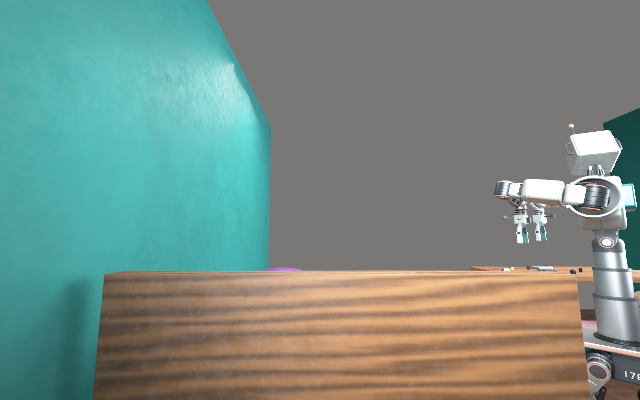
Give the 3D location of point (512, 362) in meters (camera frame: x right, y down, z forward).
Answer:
(0.568, 0.479, 0.839)

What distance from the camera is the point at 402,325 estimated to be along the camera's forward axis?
2.825 feet

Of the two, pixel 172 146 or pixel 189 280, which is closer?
pixel 189 280

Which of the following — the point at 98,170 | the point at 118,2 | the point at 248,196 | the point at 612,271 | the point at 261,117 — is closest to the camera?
the point at 98,170

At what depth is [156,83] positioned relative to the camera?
1.384 meters

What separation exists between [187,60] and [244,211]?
1484 mm

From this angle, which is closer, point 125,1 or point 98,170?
point 98,170

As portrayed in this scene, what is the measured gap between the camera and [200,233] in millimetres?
1852

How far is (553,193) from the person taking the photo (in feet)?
4.460

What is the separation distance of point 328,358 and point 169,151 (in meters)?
1.269

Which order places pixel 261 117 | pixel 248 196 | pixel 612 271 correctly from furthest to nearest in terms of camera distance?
pixel 261 117, pixel 248 196, pixel 612 271

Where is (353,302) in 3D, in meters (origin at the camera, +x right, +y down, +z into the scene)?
(0.103, 0.315, 0.874)

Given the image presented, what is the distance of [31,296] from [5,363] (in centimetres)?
16.3

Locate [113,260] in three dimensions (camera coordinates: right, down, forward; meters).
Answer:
(-0.798, 0.234, 1.099)

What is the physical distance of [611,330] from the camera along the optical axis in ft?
4.545

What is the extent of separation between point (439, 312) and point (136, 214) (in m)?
1.248

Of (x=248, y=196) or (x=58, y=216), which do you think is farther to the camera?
(x=248, y=196)

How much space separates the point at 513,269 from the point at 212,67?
2.844 m

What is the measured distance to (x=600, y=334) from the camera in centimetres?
143.0

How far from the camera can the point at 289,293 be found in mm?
883

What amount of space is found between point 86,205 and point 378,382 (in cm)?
111.5

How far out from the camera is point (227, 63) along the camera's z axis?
2.375 metres

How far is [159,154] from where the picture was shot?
1405 mm
